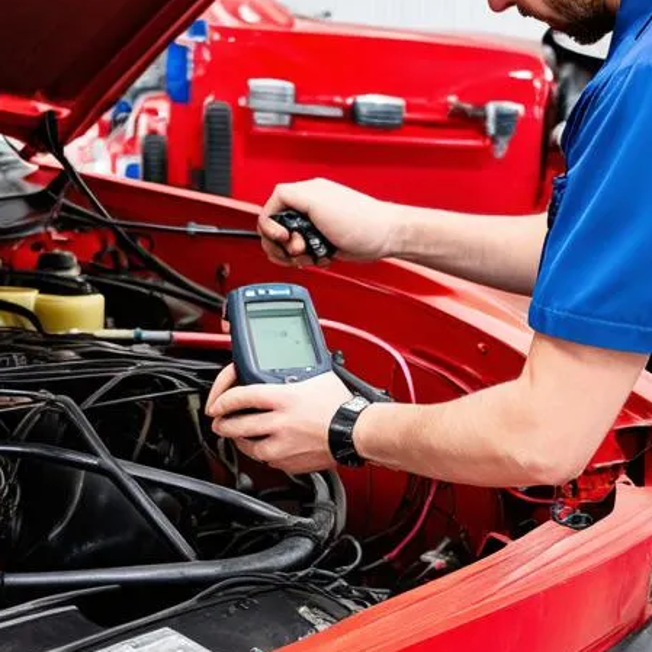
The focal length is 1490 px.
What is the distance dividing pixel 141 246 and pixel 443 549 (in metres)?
1.00

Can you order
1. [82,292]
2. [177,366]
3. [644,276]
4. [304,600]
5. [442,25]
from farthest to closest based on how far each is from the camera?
1. [442,25]
2. [82,292]
3. [177,366]
4. [304,600]
5. [644,276]

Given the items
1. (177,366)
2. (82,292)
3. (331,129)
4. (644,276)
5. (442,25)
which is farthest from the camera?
(442,25)

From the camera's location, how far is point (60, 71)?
9.11 feet

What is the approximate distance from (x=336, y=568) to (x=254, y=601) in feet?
1.09

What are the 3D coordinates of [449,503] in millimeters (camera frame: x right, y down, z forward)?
(202, 290, 2437)

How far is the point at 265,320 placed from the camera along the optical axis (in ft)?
6.23

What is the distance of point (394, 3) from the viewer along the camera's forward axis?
8000mm

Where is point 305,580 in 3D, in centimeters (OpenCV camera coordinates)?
(-3, 35, 202)

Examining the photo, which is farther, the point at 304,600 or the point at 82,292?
the point at 82,292

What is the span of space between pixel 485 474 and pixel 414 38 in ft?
12.2

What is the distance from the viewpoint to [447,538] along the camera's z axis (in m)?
2.40

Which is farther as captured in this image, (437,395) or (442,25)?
(442,25)

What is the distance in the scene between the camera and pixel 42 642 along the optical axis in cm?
171

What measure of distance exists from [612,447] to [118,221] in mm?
1123

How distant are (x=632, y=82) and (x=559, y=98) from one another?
390 cm

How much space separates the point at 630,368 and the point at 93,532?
34.0 inches

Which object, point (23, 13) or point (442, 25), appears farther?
point (442, 25)

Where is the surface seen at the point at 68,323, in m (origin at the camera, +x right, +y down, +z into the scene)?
(-0.46, 0.00, 2.66)

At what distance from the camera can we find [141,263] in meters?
2.98

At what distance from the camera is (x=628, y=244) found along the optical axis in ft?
4.80

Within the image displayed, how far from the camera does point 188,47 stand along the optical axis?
502cm

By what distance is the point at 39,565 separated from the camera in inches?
82.1
